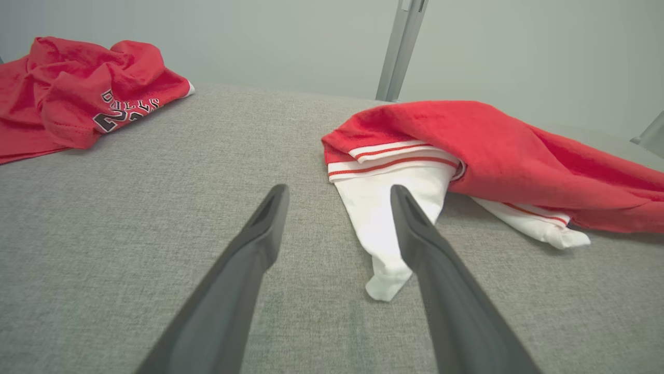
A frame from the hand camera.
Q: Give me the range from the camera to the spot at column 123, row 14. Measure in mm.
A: The camera is 544 millimetres from the spot at column 123, row 14.
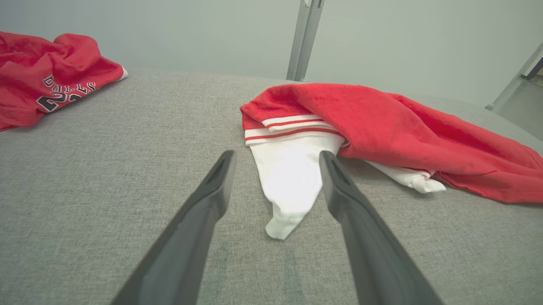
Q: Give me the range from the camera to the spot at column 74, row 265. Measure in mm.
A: The camera is 122 millimetres from the spot at column 74, row 265.
